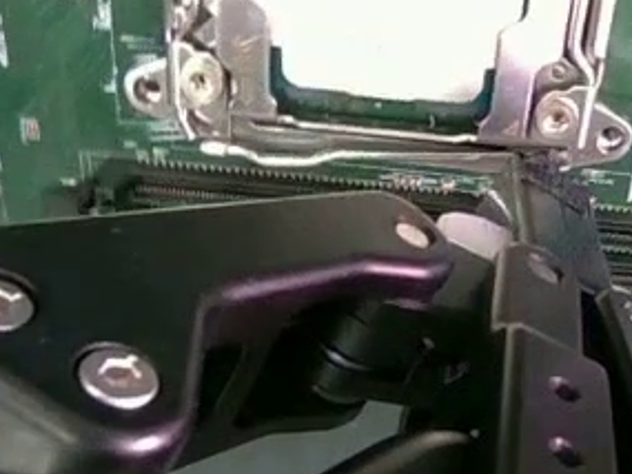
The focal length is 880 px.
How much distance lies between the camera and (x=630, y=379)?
10.5 cm

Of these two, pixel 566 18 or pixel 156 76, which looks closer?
pixel 566 18

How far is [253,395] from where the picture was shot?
10.9cm

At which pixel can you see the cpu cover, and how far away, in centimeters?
(216,5), 16.8 centimeters

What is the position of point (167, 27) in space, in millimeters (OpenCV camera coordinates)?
(-27, -39, 173)

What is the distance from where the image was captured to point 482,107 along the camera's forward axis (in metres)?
0.170

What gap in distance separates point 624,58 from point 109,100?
103 mm

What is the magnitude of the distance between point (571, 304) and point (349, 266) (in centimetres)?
3.2

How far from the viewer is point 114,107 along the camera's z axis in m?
0.188

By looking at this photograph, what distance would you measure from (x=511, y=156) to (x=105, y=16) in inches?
3.26

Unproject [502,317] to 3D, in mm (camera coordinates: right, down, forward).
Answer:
(22, 10, 104)

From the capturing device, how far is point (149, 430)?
0.240ft

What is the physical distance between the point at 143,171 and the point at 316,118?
0.039 m

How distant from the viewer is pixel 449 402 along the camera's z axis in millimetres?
108

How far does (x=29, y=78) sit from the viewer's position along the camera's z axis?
0.188 m

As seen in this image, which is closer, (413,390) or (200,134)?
(413,390)

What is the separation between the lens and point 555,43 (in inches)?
6.37

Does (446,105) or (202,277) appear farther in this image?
(446,105)
